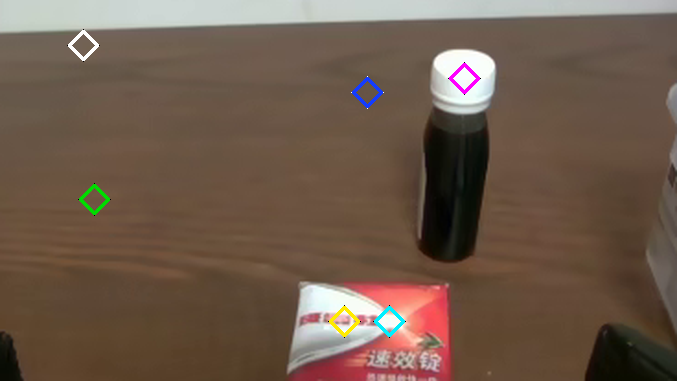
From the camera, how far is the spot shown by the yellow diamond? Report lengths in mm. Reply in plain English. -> Around 264 mm.
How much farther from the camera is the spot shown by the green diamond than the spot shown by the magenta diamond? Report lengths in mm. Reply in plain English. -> The gap is 111 mm.
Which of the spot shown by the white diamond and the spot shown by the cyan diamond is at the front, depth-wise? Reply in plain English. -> Should be the spot shown by the cyan diamond.
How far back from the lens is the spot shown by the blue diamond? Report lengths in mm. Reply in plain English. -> The depth is 491 mm.
